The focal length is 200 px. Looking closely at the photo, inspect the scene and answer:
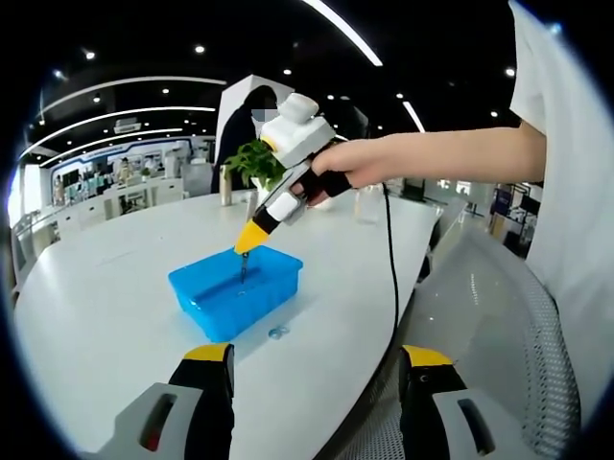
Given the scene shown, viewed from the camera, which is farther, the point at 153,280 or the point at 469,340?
the point at 153,280

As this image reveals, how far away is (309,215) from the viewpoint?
29.67 inches

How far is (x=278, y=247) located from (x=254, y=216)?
0.250 meters

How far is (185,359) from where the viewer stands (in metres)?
0.073

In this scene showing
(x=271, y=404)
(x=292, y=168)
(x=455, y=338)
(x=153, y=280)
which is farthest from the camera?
(x=153, y=280)

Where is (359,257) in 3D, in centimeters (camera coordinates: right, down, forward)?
(9.4, 2.0, 45.7)

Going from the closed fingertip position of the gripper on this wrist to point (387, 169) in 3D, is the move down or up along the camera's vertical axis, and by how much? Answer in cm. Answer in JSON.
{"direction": "up", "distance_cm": 14.9}

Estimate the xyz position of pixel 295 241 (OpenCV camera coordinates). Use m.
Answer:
(-0.059, -0.020, 0.515)

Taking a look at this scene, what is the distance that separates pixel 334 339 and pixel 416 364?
0.557 feet

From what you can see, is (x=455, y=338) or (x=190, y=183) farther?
(x=190, y=183)

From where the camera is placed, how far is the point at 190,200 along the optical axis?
0.893 m

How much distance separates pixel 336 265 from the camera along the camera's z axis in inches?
16.17

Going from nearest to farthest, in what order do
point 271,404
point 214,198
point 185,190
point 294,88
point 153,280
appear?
point 271,404 → point 153,280 → point 214,198 → point 185,190 → point 294,88

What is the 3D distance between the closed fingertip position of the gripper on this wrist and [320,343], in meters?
0.125

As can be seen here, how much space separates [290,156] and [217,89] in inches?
163.13

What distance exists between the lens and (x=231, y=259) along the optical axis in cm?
31.7

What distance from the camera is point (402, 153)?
0.619 ft

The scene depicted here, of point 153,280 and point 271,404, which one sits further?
point 153,280

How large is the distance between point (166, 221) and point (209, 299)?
526mm

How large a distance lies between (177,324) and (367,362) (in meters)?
0.251

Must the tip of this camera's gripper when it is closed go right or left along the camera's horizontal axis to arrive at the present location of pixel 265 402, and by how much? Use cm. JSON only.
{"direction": "left", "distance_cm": 5.4}

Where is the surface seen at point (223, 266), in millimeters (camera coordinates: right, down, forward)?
(-155, 30, 304)

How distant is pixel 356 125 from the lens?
72.92 inches

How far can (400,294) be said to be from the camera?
0.333 m

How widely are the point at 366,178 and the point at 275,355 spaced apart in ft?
0.759

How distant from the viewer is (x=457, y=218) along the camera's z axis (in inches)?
38.06

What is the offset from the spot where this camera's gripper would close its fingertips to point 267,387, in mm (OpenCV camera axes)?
(-54, 80, 47)
